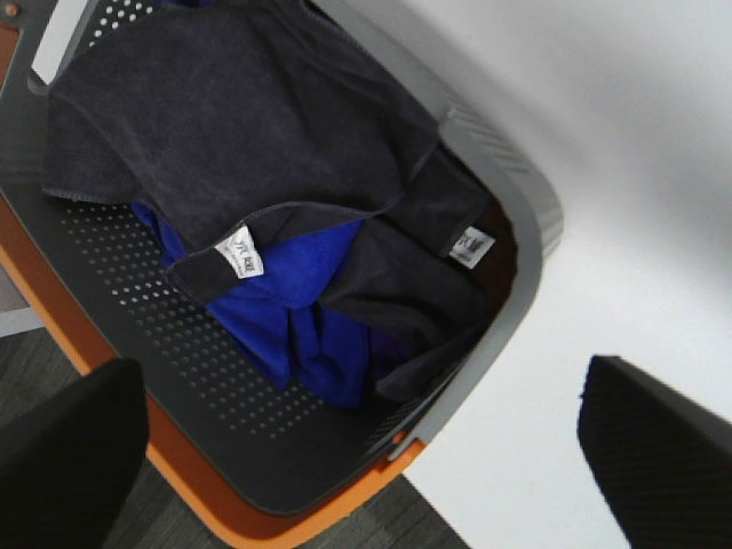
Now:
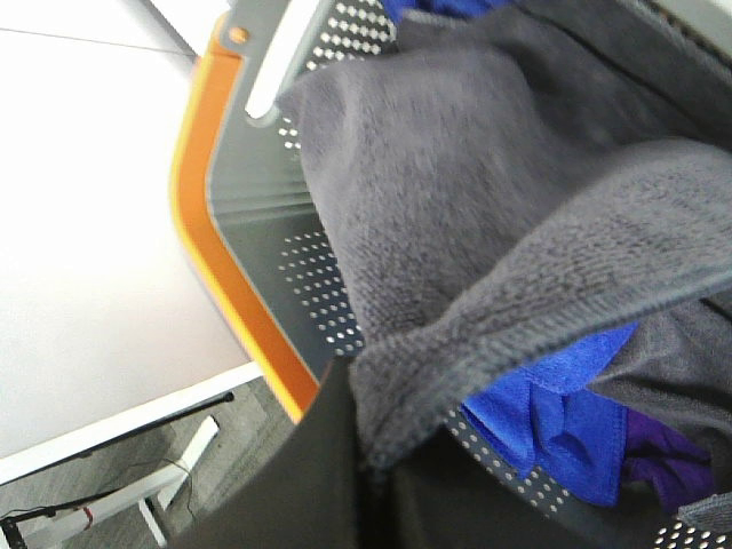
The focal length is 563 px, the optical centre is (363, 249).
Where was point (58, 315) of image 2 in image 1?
out of view
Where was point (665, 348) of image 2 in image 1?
[376, 268]
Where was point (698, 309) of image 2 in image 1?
[393, 235]
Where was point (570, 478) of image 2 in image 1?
[323, 389]
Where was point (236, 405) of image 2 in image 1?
hidden
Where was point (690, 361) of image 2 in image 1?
[395, 278]
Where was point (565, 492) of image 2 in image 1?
[320, 401]
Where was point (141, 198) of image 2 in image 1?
out of view
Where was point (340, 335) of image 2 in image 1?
[121, 280]
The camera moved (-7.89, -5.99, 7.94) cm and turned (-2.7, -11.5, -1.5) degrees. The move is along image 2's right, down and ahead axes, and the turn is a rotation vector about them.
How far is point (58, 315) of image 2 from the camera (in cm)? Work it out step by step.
Same point in image 1: out of view, so can't triangulate
Depth ≈ 30.7 cm
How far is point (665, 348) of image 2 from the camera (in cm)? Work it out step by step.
Same point in image 1: (376, 268)
Lens distortion: small
Without the rotation = (376, 268) rotated by (2.7, 11.5, 1.5) degrees = (491, 243)
Parallax in x = 491 - 665 = -174 px
Pixels from centre = 491 - 363 = 128 px
Depth = (focal length * move right - pixels from centre * move ahead) / parallax = (563 * (-7.89) - 128 * 7.94) / (-174) = (-4442.07 - 1016.32) / (-174) = -5458.39 / (-174) = 31.4 cm
